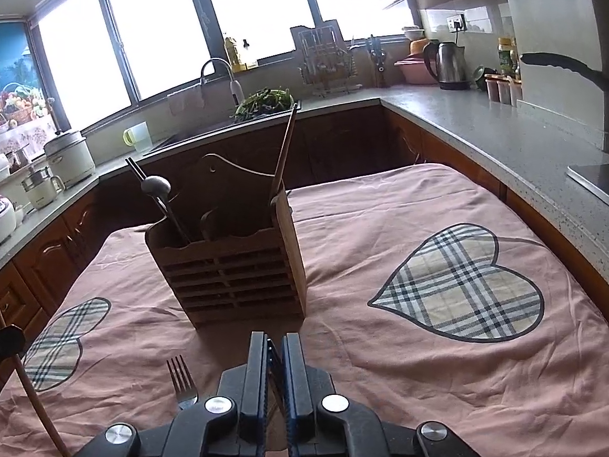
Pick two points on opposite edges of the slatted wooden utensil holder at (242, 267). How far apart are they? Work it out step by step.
Physical span: about 18.8 cm
Edge pixels: (217, 155), (230, 320)
Span in pixels = sqrt((230 - 217)^2 + (320 - 155)^2) = 166 px
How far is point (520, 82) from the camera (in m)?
0.653
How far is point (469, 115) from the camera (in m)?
0.714
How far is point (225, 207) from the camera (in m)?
0.354
